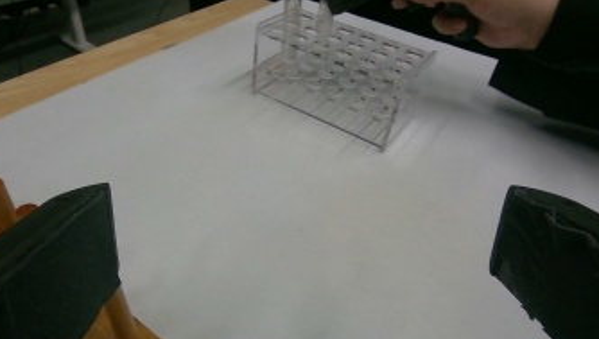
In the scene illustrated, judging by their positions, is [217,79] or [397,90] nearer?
[397,90]

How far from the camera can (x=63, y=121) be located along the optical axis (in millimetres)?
346

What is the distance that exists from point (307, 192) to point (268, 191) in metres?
0.032

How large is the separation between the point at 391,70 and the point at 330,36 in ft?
0.260

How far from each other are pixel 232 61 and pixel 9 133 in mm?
248

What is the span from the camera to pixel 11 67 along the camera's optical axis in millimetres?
1528

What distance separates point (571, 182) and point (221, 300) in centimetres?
33.1

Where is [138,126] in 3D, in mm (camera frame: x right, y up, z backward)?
(-150, 40, -354)

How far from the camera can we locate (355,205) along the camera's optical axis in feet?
1.029

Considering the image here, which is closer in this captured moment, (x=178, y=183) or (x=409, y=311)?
(x=409, y=311)

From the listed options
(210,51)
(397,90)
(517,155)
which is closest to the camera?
(397,90)

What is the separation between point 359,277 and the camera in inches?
10.31

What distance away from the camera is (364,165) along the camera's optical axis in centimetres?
35.3

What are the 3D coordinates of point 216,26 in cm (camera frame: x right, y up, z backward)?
(-12.8, 21.8, -59.2)

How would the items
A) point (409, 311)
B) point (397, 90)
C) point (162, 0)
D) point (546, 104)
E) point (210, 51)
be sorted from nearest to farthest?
1. point (409, 311)
2. point (397, 90)
3. point (546, 104)
4. point (210, 51)
5. point (162, 0)

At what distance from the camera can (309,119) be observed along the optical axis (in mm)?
397

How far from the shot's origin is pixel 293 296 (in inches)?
9.60

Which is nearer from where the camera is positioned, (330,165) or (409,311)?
(409,311)

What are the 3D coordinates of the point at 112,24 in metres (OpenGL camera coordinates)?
(-0.960, 0.745, -1.944)

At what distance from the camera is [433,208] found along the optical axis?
322mm

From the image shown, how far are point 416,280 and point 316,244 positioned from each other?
71mm

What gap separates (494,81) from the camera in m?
0.449

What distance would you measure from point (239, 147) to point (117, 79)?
0.568ft
